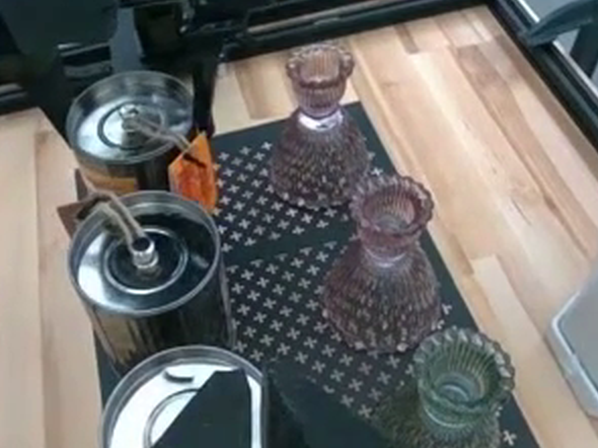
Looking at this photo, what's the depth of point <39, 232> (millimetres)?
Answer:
613 millimeters
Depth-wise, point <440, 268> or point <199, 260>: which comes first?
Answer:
point <199, 260>
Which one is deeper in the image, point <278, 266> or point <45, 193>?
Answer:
point <45, 193>
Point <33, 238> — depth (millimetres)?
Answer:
608 millimeters
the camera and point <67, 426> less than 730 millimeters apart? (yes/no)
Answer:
yes
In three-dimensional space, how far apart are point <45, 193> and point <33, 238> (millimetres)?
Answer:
57 millimeters
